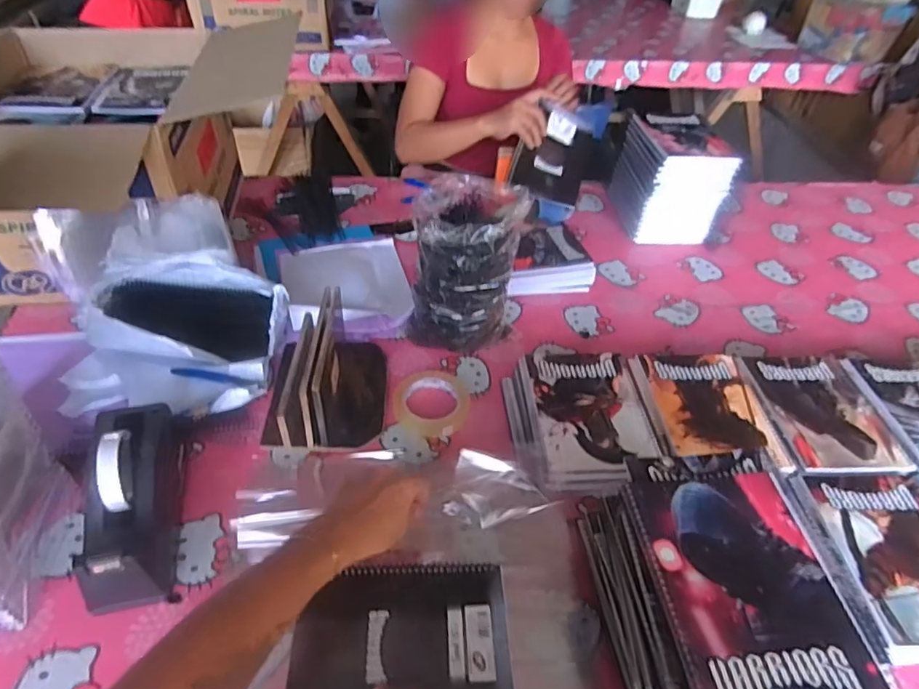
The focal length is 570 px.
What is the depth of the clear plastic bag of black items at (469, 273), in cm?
83.5
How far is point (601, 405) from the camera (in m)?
0.759
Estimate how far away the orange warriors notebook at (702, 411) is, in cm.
78.8
